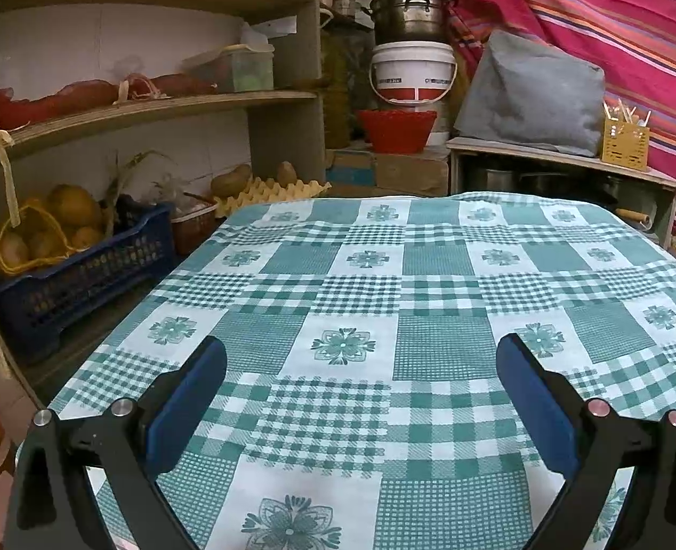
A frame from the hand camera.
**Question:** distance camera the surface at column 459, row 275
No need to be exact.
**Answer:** About 0.33 metres.

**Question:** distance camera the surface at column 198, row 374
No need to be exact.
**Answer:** About 0.09 metres.

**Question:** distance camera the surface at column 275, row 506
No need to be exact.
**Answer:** About 0.14 metres.

